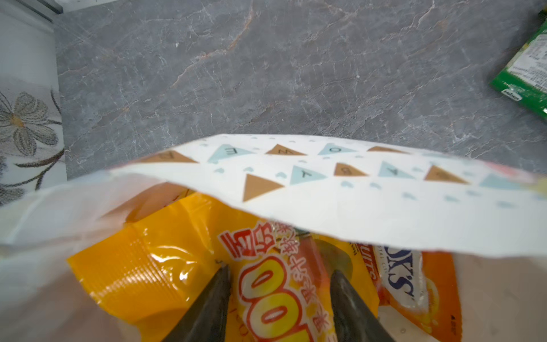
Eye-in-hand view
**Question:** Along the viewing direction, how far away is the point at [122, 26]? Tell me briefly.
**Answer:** It's roughly 33.3cm from the lens.

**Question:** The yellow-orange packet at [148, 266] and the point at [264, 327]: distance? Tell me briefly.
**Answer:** Roughly 5.4cm.

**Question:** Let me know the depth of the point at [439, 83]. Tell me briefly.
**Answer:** 28.7cm.

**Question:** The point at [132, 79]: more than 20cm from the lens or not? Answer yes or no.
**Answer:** Yes

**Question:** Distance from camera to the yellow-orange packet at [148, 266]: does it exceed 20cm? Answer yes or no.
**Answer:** No

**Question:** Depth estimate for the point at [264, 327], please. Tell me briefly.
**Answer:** 8.3cm.

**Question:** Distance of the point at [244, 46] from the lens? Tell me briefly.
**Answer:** About 31.3cm from the camera.

